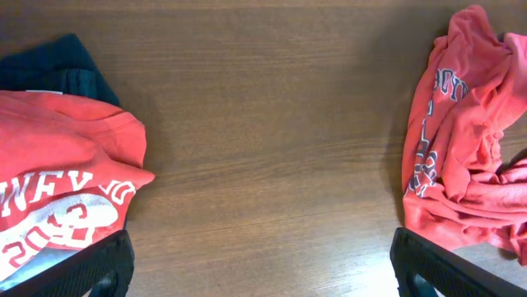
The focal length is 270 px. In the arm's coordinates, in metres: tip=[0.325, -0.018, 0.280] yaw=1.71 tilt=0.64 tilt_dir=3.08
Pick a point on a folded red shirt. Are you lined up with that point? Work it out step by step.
Folded red shirt: at (57, 181)
Spot straight below the gripper: (233, 207)
Error right in the picture ≈ -0.179 m
Error up in the picture ≈ 0.028 m
Picture right, in the arm's axes = (cos(yaw), sin(yaw)) = (cos(1.71), sin(1.71)) = (-0.139, 0.990)
Picture up, in the arm's axes = (-sin(yaw), cos(yaw)) = (-0.990, -0.139)
Move = error right · picture right + error up · picture up = -0.179 · (-0.139, 0.990) + 0.028 · (-0.990, -0.139) = (-0.003, -0.181) m
New position = tip + move = (0.325, -0.018) + (-0.003, -0.181) = (0.322, -0.199) m
Distance to move = √((-0.003)² + (-0.181)²) = 0.181 m
Lined up (within 0.02 m)? 0.181 ≥ 0.02, so no
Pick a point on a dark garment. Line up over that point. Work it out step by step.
Dark garment: at (71, 61)
Spot straight below the gripper: (233, 207)
Error right in the picture ≈ -0.221 m
Error up in the picture ≈ 0.189 m
Picture right, in the arm's axes = (cos(yaw), sin(yaw)) = (cos(1.71), sin(1.71)) = (-0.139, 0.990)
Picture up, in the arm's axes = (-sin(yaw), cos(yaw)) = (-0.990, -0.139)
Move = error right · picture right + error up · picture up = -0.221 · (-0.139, 0.990) + 0.189 · (-0.990, -0.139) = (-0.156, -0.245) m
New position = tip + move = (0.325, -0.018) + (-0.156, -0.245) = (0.169, -0.263) m
Distance to move = √((-0.156)² + (-0.245)²) = 0.290 m
Lined up already (within 0.02 m)? 0.290 ≥ 0.02, so no
